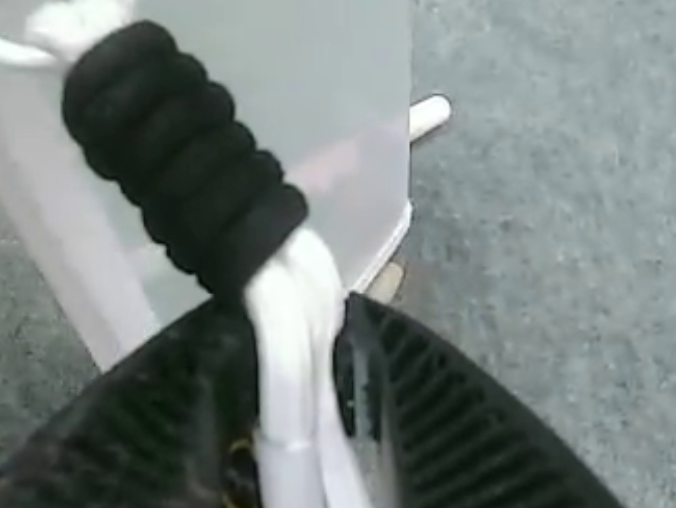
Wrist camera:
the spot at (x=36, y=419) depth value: 30.6 cm
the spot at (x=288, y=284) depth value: 12.5 cm
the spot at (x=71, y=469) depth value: 9.7 cm
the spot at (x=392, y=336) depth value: 12.6 cm
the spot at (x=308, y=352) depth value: 12.5 cm
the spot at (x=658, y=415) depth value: 38.6 cm
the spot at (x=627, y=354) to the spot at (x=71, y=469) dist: 32.3 cm
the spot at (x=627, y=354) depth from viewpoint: 38.6 cm
